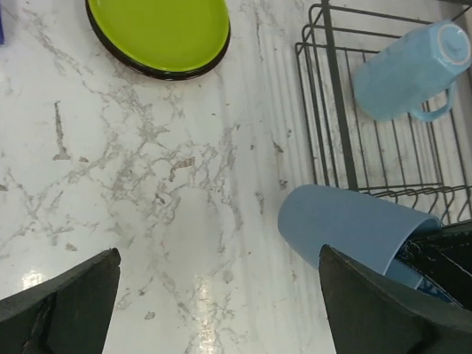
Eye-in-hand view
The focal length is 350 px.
Operator: Toward which side of the photo does the plain light blue cup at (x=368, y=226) have to be moved to sit in line with the gripper?
Robot: left
Operator: left or right: which way must the lime green plate at (x=169, y=39) be moved to line up with the gripper?
Robot: right
Operator: Where is the plain light blue cup vertically in the frame compared to the lime green plate at (x=169, y=39), up or down?
Robot: down
Operator: If the lime green plate at (x=169, y=39) stays put, does the plain light blue cup need a nudge closer to the camera or farther from the camera to meet it?
Robot: farther
